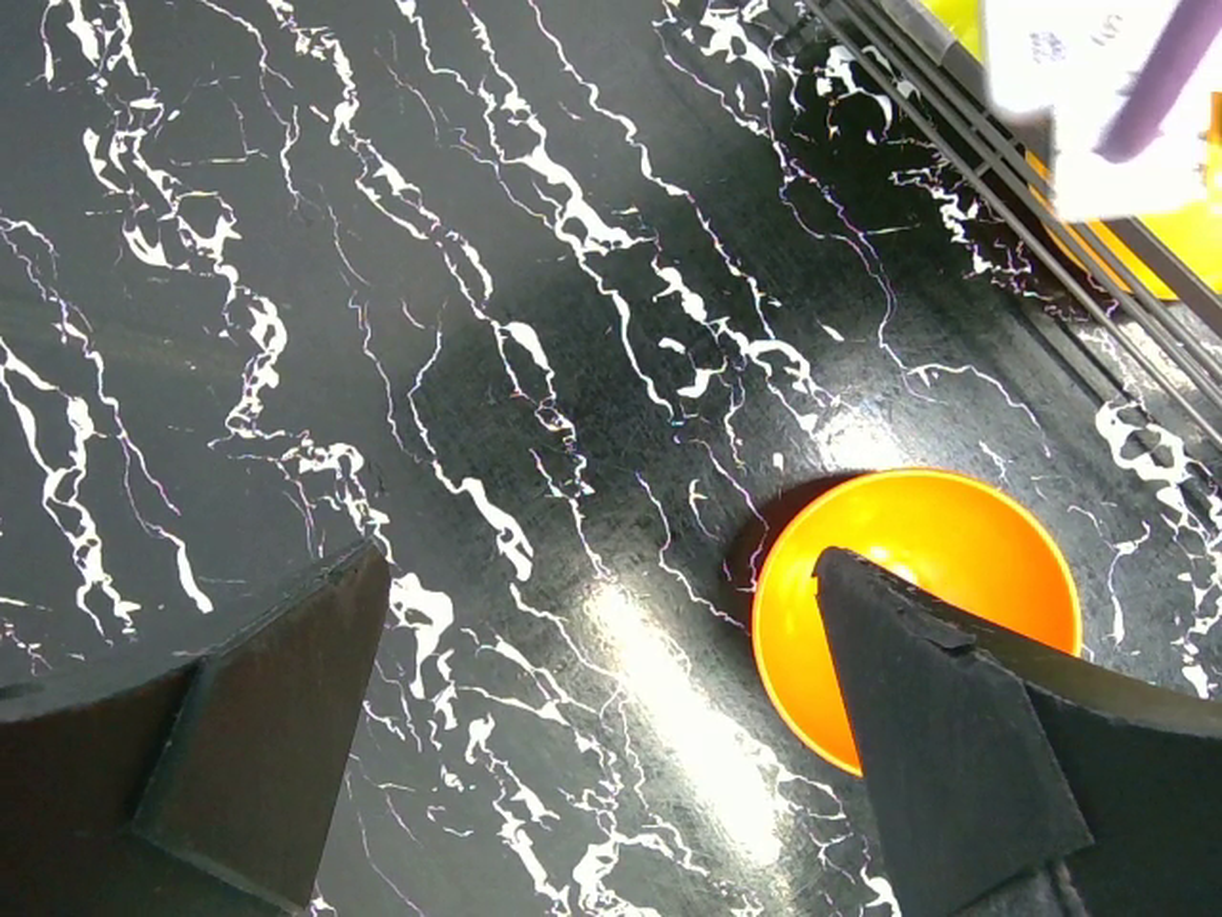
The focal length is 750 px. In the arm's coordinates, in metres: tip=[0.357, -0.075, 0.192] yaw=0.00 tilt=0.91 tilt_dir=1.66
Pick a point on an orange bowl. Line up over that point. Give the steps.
Orange bowl: at (944, 530)
Where the gripper would land: (655, 524)
Offset right in the picture ≈ 0.113 m
Offset up in the picture ≈ 0.000 m
Picture right, in the arm's axes = (cos(yaw), sin(yaw)) = (cos(0.00), sin(0.00)) = (1.000, 0.000)
Picture up, in the arm's axes = (-sin(yaw), cos(yaw)) = (0.000, 1.000)
Move = offset right · picture right + offset up · picture up = 0.113 · (1.000, 0.000) + 0.000 · (0.000, 1.000) = (0.113, 0.000) m
New position = tip + move = (0.357, -0.075) + (0.113, 0.000) = (0.470, -0.075) m
Distance to move = √(0.113² + 0.000²) = 0.113 m
Lined up already (within 0.02 m)? 0.113 ≥ 0.02, so no
